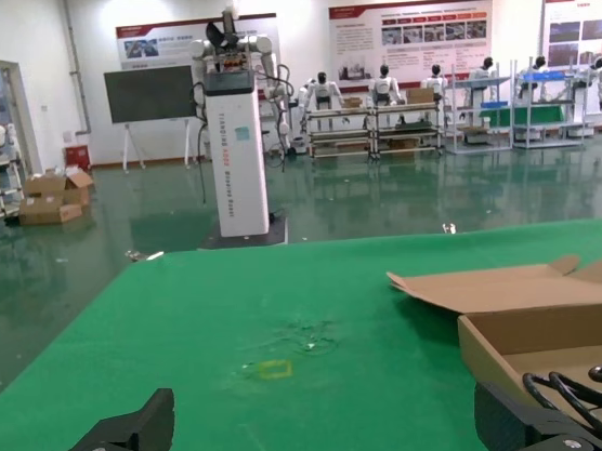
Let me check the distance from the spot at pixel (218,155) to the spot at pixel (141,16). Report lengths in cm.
Approximately 484.5 centimeters.
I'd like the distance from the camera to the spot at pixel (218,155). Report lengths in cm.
Approximately 281.5 centimeters.
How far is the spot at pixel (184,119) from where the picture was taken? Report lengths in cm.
Approximately 652.3 centimeters.
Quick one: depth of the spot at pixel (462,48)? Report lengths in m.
Approximately 6.430 meters.
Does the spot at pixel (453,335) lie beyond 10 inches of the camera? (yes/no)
Yes.
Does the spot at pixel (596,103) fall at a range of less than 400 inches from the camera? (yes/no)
Yes.
